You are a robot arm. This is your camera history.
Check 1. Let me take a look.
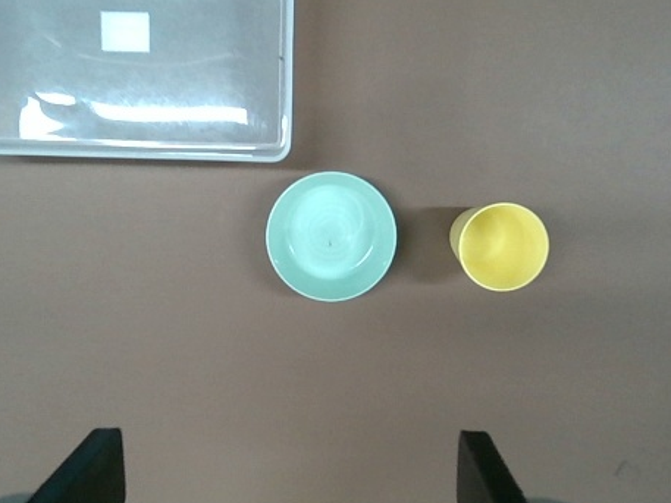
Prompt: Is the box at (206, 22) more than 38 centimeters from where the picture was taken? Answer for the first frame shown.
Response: Yep

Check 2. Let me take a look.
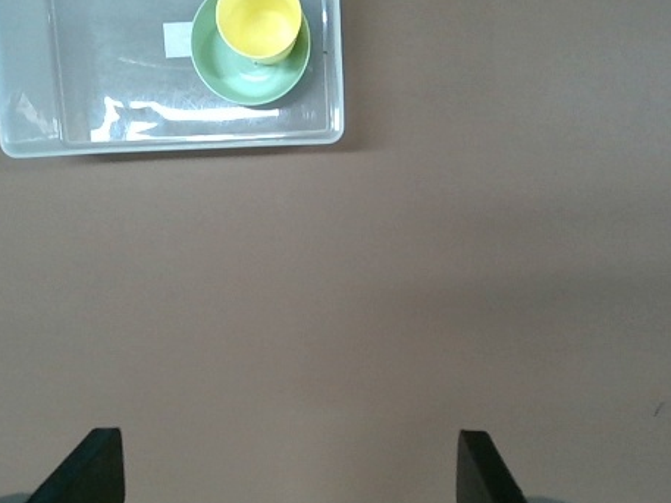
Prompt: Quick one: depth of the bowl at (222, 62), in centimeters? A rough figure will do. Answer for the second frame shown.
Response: 59 centimeters

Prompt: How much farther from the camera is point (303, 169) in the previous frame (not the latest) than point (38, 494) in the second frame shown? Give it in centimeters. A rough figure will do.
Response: 44 centimeters

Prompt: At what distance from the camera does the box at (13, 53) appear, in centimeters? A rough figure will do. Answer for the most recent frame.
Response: 54 centimeters

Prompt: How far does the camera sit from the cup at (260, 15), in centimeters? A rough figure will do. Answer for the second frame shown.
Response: 53 centimeters

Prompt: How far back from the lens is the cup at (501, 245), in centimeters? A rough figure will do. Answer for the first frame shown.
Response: 56 centimeters

